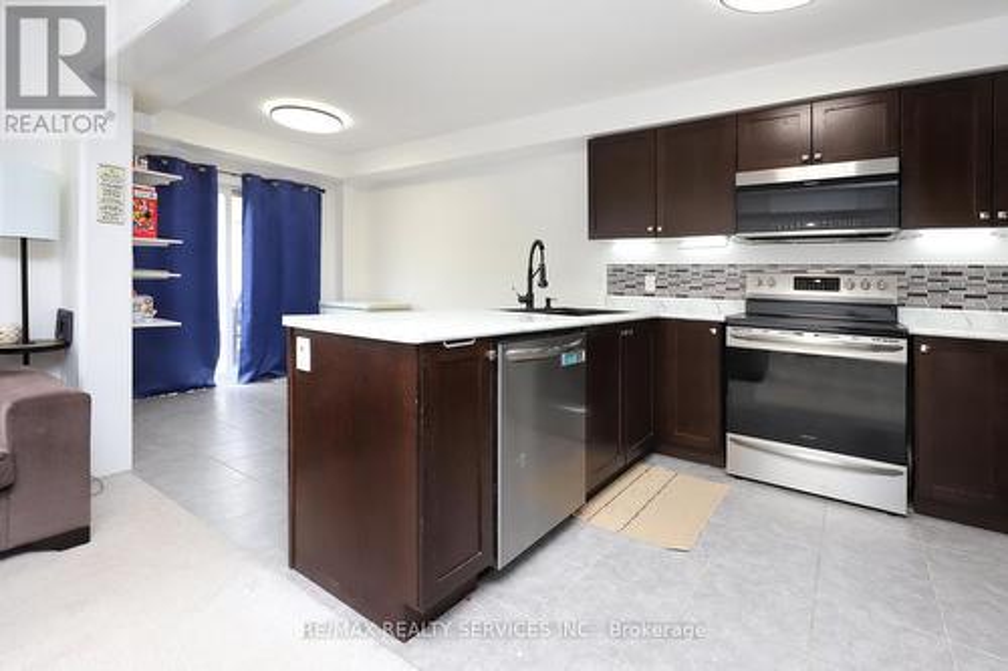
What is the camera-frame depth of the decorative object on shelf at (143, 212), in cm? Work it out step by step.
Edge pixels: (145, 185), (145, 238)
Physical size across the view ~ 40.4 cm
Size in the image = 238 - 185 = 53 px
Focal length ~ 530 px
Distance = focal length * physical size / size in the image = 530 * 40.4 / 53 = 404.0 cm
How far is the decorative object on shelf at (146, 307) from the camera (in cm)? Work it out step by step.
Edge pixels: (143, 293), (143, 322)
Physical size across the view ~ 22.2 cm
Size in the image = 322 - 293 = 29 px
Distance = focal length * physical size / size in the image = 530 * 22.2 / 29 = 405.7 cm
